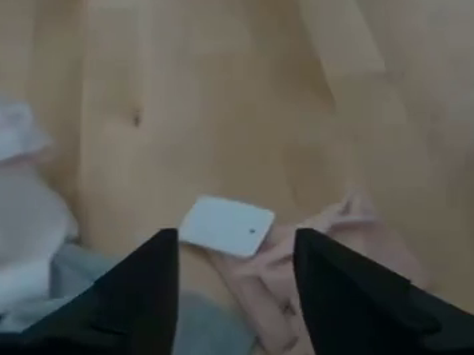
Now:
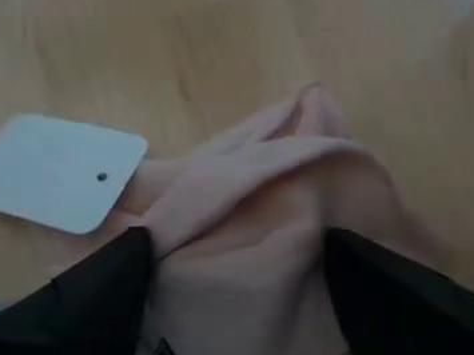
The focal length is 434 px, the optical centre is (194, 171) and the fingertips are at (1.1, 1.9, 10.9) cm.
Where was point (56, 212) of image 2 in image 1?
[237, 248]
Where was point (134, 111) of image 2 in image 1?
[265, 199]
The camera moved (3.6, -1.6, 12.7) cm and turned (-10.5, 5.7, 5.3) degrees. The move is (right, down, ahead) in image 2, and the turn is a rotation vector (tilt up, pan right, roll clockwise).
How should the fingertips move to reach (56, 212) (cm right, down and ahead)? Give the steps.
Match in image 1: (237, 248)
Lens distortion: small
Corrected for the turn = (237, 248) rotated by (10.5, -5.7, -5.3) degrees = (196, 165)
Shift in x = 196 - 56 = 140 px
Pixels from centre = 196 - 194 = 2 px
Depth = (focal length · move right - pixels from centre · move ahead) / shift = (434 · 3.6 - 2 · 12.7) / 140 = (1562.4 - 25.4) / 140 = 1537 / 140 = 11.0 cm
Right of the camera = (x - centre x) · depth / focal length = (56 - 194) · 11.0 / 434 = -3.5 cm
Down from the camera = (y - centre y) · depth / focal length = (212 - 171) · 11.0 / 434 = 1.0 cm
From the fingertips = (right, down, depth) - fingertips = (-3.5, 1.0, 11.0) - (1.1, 1.9, 10.9) = (-4.6, -0.9, 0.1) cm
Between the fingers? maybe
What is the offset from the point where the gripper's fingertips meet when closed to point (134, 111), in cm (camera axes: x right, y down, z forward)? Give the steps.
Match in image 1: (265, 199)
Lens distortion: small
Corrected for the turn = (265, 199) rotated by (10.5, -5.7, -5.3) degrees = (220, 115)
Shift in x = 220 - 134 = 86 px
Pixels from centre = 220 - 194 = 26 px
Depth = (focal length · move right - pixels from centre · move ahead) / shift = (434 · 3.6 - 26 · 12.7) / 86 = (1562.4 - 330.2) / 86 = 1232.2 / 86 = 14.3 cm
Right of the camera = (x - centre x) · depth / focal length = (134 - 194) · 14.3 / 434 = -2.0 cm
Down from the camera = (y - centre y) · depth / focal length = (111 - 171) · 14.3 / 434 = -2.0 cm
From the fingertips = (right, down, depth) - fingertips = (-2.0, -2.0, 14.3) - (1.1, 1.9, 10.9) = (-3.1, -3.9, 3.4) cm
Between the fingers? no
